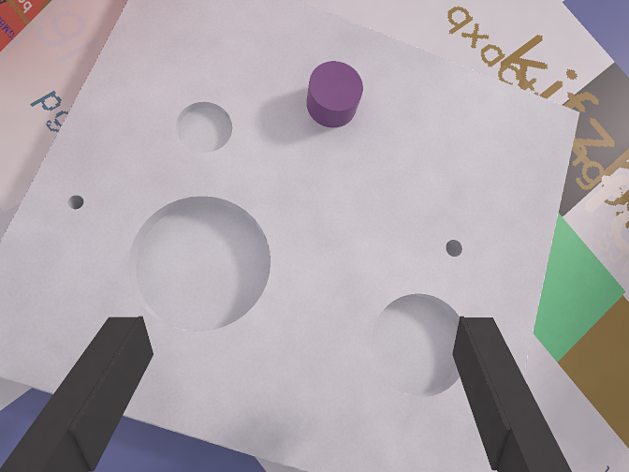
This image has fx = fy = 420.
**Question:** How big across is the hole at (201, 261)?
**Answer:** 5 cm

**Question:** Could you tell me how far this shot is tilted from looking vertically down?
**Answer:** 14 deg

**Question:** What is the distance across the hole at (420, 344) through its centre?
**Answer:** 4 cm

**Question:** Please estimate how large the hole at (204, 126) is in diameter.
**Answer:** 2 cm

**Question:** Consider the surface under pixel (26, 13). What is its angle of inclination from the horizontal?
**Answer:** 90 deg

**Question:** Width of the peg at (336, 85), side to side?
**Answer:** 2 cm

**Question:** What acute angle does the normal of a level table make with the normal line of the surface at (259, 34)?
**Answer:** 0 deg

